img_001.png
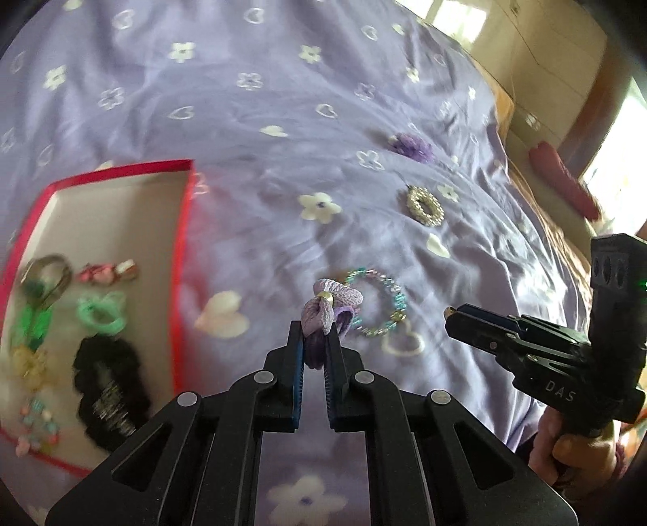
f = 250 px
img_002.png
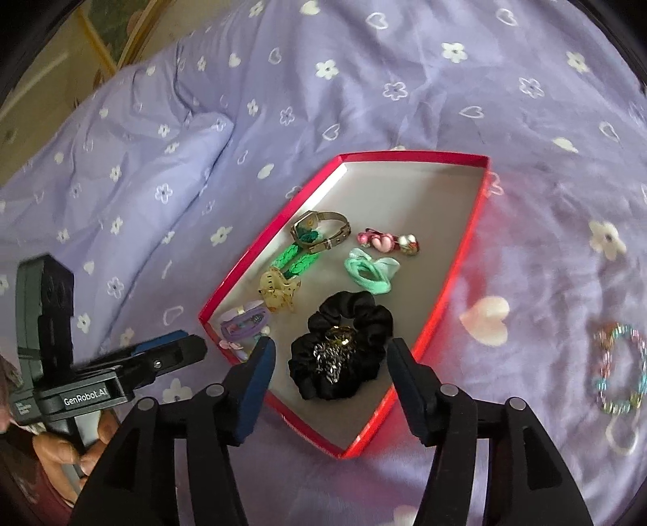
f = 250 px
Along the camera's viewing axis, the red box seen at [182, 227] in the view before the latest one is 180 mm out.
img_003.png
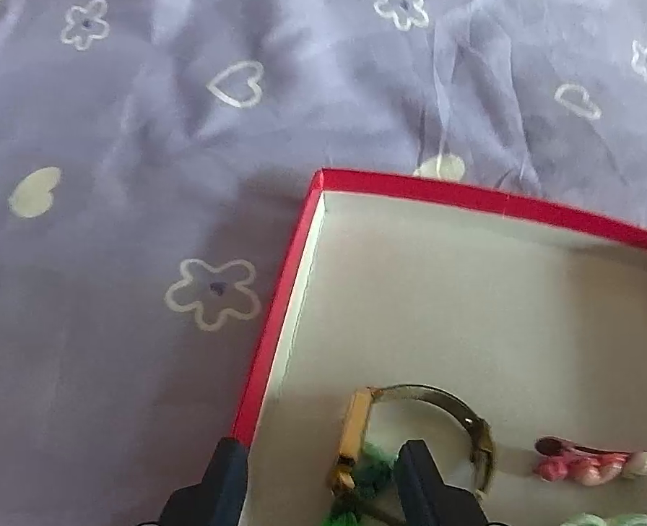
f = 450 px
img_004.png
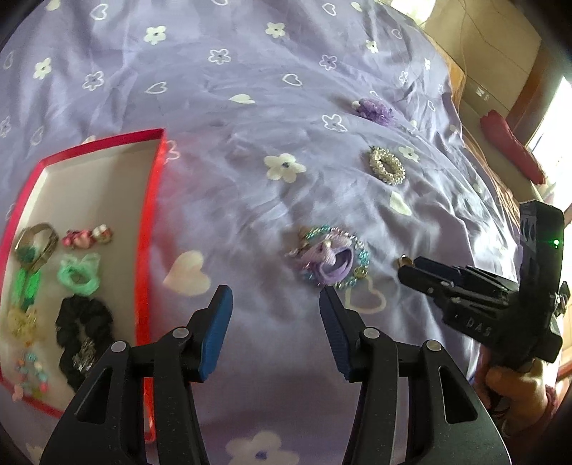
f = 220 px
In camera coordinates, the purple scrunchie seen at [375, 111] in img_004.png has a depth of 327 mm.
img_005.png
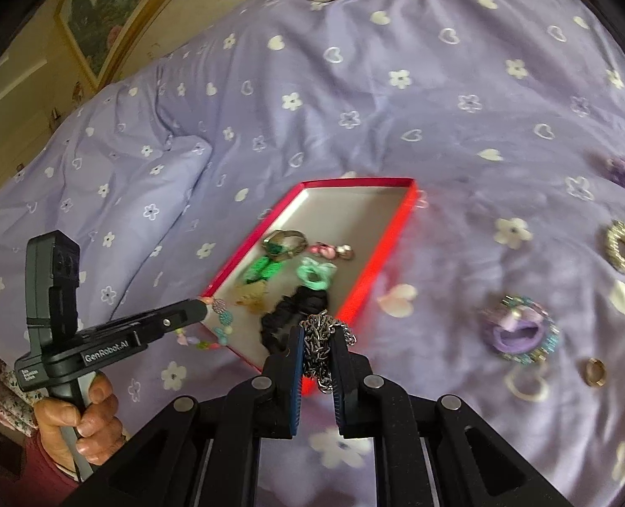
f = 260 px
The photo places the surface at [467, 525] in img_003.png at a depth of 76 mm.
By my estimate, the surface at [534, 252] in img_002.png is 145 mm from the camera.
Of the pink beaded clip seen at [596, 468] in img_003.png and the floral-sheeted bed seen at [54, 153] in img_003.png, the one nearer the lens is the pink beaded clip.
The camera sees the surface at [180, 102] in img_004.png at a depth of 252 mm.
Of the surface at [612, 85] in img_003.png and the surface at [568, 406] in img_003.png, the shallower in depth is the surface at [568, 406] in img_003.png.
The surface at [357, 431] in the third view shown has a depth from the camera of 141 mm.
